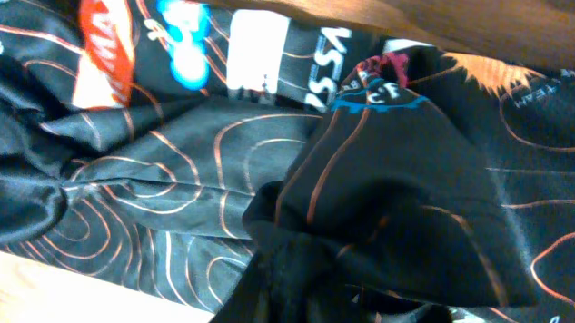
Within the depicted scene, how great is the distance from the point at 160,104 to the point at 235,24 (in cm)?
5.4

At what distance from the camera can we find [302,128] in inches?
5.15

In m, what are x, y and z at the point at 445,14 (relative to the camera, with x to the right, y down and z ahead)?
(0.059, -0.055, 0.108)

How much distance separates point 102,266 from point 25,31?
0.504ft

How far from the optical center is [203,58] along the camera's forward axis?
131mm

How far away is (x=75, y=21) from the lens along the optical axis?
0.441ft

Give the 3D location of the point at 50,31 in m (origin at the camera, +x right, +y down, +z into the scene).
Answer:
(-0.110, -0.061, 0.134)

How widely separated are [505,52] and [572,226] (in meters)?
0.08

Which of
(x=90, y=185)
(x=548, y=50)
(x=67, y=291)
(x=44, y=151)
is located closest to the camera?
(x=548, y=50)

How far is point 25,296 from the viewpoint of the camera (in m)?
0.25

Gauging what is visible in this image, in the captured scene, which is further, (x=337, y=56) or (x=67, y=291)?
(x=67, y=291)

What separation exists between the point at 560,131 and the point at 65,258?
0.969ft

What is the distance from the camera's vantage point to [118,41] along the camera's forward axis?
135 mm

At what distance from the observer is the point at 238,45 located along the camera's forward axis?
0.12m

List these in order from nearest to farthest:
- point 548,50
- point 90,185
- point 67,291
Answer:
point 548,50
point 90,185
point 67,291

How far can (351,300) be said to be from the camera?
0.07 meters

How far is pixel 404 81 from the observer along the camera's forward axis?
11.5 centimetres

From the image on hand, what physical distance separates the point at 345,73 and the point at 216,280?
0.14 m

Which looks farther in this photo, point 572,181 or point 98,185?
point 98,185

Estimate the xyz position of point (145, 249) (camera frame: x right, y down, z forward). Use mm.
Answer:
(-93, 58, 191)

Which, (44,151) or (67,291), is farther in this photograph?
(67,291)

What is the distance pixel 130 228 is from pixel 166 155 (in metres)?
0.07

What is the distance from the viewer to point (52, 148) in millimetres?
141
